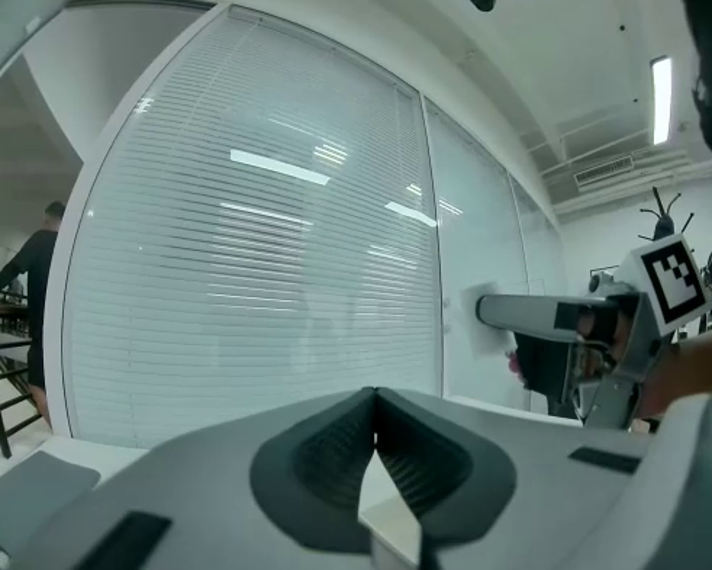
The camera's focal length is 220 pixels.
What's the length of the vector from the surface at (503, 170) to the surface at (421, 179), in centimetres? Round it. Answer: It comes to 126 centimetres.
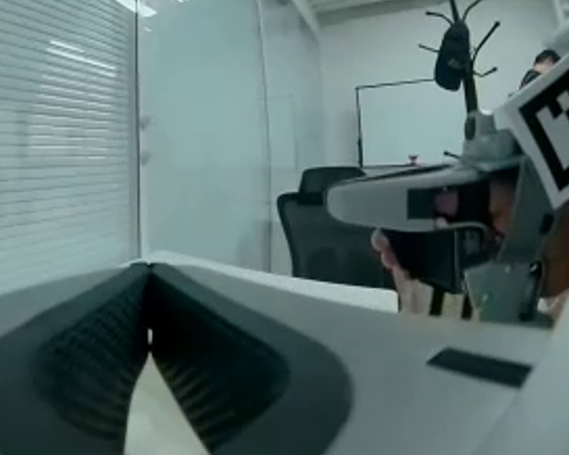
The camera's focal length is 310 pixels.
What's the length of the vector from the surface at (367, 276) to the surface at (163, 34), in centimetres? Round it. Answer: It comes to 127 centimetres.
